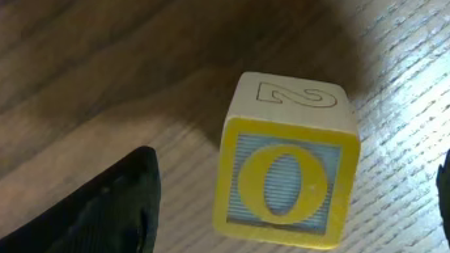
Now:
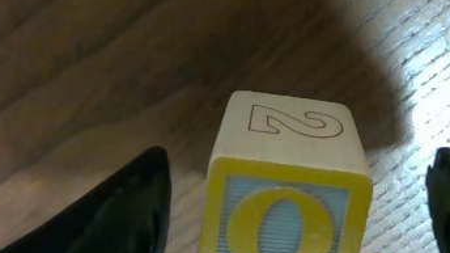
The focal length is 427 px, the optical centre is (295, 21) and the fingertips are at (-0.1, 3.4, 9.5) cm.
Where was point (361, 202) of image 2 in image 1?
[351, 158]
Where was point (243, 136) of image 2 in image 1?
[253, 104]
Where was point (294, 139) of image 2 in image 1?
[295, 107]
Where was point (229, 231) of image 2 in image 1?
[240, 182]
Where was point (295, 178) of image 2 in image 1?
[296, 136]
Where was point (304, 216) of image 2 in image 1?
[303, 170]
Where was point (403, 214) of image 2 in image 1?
[392, 185]
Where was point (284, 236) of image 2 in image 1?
[286, 187]
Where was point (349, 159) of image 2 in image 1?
[342, 123]
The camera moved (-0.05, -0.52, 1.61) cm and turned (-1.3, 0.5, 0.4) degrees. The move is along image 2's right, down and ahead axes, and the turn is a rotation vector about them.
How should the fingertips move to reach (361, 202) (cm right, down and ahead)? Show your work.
Same point in image 1: (351, 158)
Lens distortion: small
Corrected for the turn = (351, 158) rotated by (1.3, -0.5, -0.4) degrees = (348, 147)
Parallax in y = 147 - 202 = -55 px
Pixels from centre = 147 - 21 = 126 px
Depth = (focal length × move down - pixels from centre × move ahead) / parallax = (427 × (-0.52) - 126 × 1.61) / (-55) = (-222.04 - 202.86) / (-55) = -424.9 / (-55) = 7.7 cm
Right of the camera = (x - centre x) × depth / focal length = (361 - 295) × 7.7 / 427 = 1.2 cm
Down from the camera = (y - centre y) × depth / focal length = (202 - 21) × 7.7 / 427 = 3.3 cm
From the fingertips = (right, down, depth) - fingertips = (1.2, 3.3, 7.7) - (-0.1, 3.4, 9.5) = (1.3, -0.1, -1.8) cm
Would closing now pinch that exact spot? yes
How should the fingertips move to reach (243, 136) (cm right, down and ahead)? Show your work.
Same point in image 1: (253, 104)
Lens distortion: small
Corrected for the turn = (253, 104) rotated by (1.3, -0.5, -0.4) degrees = (250, 94)
Parallax in y = 94 - 136 = -42 px
Pixels from centre = 94 - 21 = 73 px
Depth = (focal length × move down - pixels from centre × move ahead) / parallax = (427 × (-0.52) - 73 × 1.61) / (-42) = (-222.04 - 117.53) / (-42) = -339.57 / (-42) = 8.1 cm
Right of the camera = (x - centre x) × depth / focal length = (243 - 295) × 8.1 / 427 = -1.0 cm
Down from the camera = (y - centre y) × depth / focal length = (136 - 21) × 8.1 / 427 = 2.2 cm
From the fingertips = (right, down, depth) - fingertips = (-1.0, 2.2, 8.1) - (-0.1, 3.4, 9.5) = (-0.9, -1.2, -1.4) cm
Would closing now pinch that exact spot? maybe
